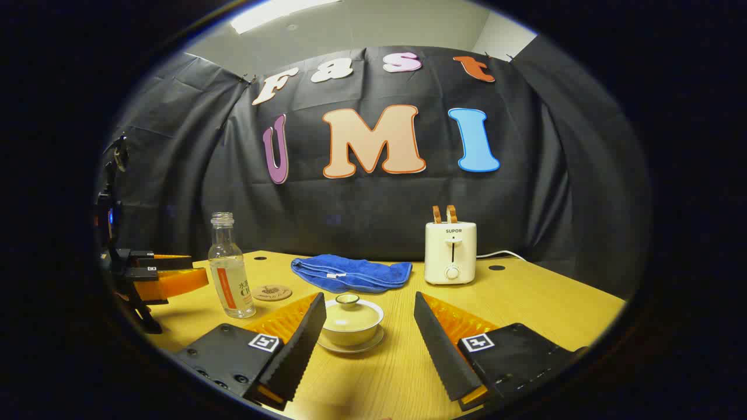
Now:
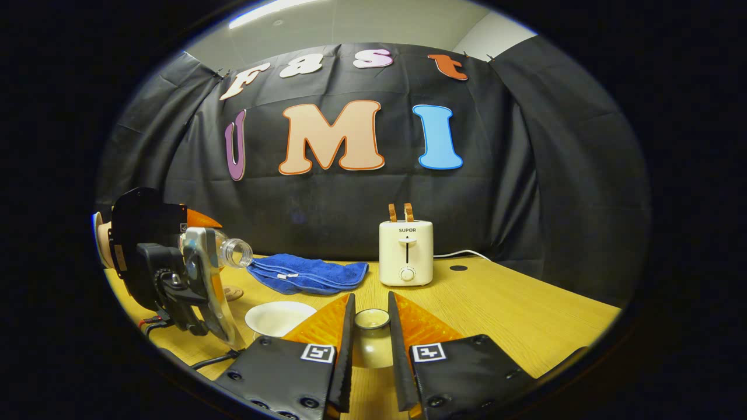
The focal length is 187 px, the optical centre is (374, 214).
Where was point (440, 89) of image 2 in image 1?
[472, 92]
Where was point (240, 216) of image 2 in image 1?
[283, 219]
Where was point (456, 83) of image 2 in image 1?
[485, 85]
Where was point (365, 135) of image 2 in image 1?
[405, 139]
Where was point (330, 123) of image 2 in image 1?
[371, 128]
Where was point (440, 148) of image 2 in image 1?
[478, 151]
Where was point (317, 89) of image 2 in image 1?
[353, 94]
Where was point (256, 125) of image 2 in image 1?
[293, 129]
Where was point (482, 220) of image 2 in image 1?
[519, 221]
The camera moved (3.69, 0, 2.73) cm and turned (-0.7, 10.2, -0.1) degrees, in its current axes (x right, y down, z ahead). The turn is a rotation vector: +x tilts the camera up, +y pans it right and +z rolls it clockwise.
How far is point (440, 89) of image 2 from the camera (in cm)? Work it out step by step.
Match in image 1: (472, 92)
Lens distortion: too large to triangulate
Depth by eye ≈ 66.0 cm
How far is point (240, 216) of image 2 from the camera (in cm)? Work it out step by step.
Match in image 1: (283, 219)
Lens distortion: too large to triangulate
Depth by eye ≈ 66.8 cm
